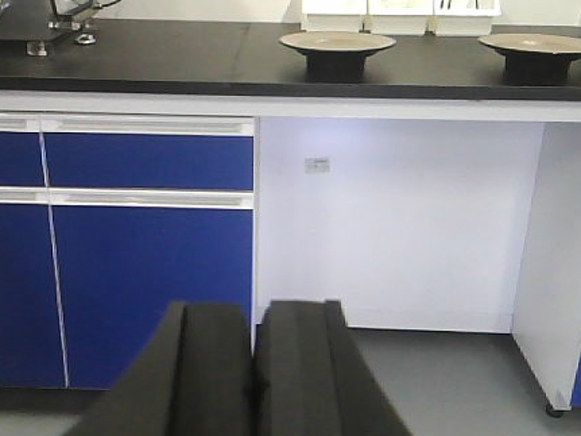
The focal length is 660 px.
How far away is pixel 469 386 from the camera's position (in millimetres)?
1618

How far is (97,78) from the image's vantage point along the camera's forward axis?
3.752 feet

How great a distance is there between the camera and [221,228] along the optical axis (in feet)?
4.203

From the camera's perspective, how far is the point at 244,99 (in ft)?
3.813

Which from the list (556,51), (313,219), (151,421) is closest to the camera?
(151,421)

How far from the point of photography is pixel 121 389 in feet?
0.280

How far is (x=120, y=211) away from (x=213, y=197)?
0.181 meters

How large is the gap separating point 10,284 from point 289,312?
134.3 centimetres

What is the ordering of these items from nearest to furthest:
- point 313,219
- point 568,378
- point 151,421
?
point 151,421 → point 568,378 → point 313,219

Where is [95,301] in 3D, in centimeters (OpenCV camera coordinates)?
(-39.2, 16.8, 133.5)

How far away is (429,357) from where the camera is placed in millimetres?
1713

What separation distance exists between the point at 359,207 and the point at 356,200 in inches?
0.78

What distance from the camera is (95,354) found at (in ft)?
4.534

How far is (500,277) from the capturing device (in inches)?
68.28

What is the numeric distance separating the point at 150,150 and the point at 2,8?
41.3cm

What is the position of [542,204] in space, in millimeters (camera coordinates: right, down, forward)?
(580, -33, 1581)

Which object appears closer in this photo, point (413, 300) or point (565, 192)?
point (565, 192)

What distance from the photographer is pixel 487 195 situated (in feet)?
5.396

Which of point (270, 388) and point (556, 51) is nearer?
point (270, 388)

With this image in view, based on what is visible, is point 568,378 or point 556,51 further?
point 568,378

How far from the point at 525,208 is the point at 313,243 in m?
0.518

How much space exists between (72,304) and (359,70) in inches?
28.71

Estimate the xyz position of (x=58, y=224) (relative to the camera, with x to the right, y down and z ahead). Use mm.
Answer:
(-447, 13, 1270)
